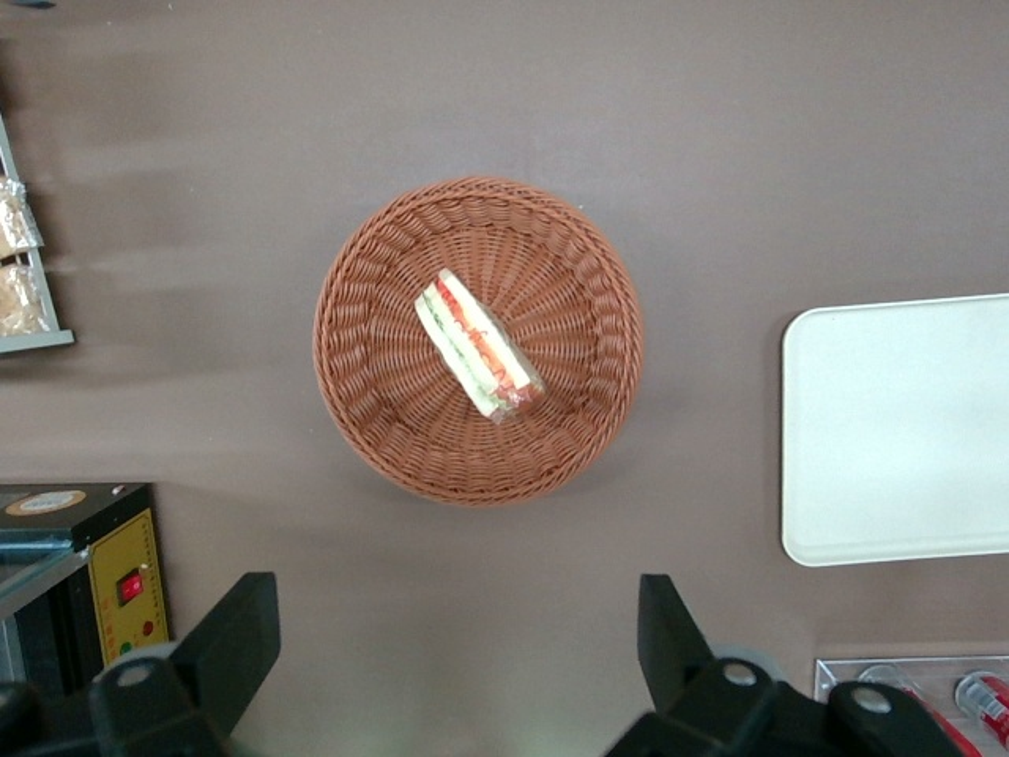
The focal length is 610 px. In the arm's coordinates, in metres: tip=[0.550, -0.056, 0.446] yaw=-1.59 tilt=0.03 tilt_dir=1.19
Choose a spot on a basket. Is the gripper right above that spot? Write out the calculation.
Basket: pixel (527, 253)
Spot straight below the gripper: (500, 391)
Offset right in the image: about 0.022 m
Offset up in the image: about 0.110 m
Image right, in the arm's axes = (cos(yaw), sin(yaw)) = (cos(-1.59), sin(-1.59)) = (-0.019, -1.000)
Image up, in the arm's axes = (-sin(yaw), cos(yaw)) = (1.000, -0.019)
Move = offset right * image right + offset up * image up = 0.022 * (-0.019, -1.000) + 0.110 * (1.000, -0.019) = (0.110, -0.024) m
Goal = tip + move = (0.550, -0.056) + (0.110, -0.024) = (0.660, -0.080) m
Length of the move = sqrt(0.110^2 + (-0.024)^2) = 0.113 m
Lined up (within 0.02 m)? 0.113 >= 0.02, so no
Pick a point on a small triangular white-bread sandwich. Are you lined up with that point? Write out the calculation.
Small triangular white-bread sandwich: pixel (492, 369)
Spot straight below the gripper: (500, 391)
Offset right in the image: about -0.006 m
Offset up in the image: about 0.016 m
Image right, in the arm's axes = (cos(yaw), sin(yaw)) = (cos(-1.59), sin(-1.59)) = (-0.019, -1.000)
Image up, in the arm's axes = (-sin(yaw), cos(yaw)) = (1.000, -0.019)
Move = offset right * image right + offset up * image up = -0.006 * (-0.019, -1.000) + 0.016 * (1.000, -0.019) = (0.016, 0.006) m
Goal = tip + move = (0.550, -0.056) + (0.016, 0.006) = (0.566, -0.050) m
Length of the move = sqrt(0.016^2 + 0.006^2) = 0.017 m
Lined up (within 0.02 m)? 0.017 < 0.02, so yes
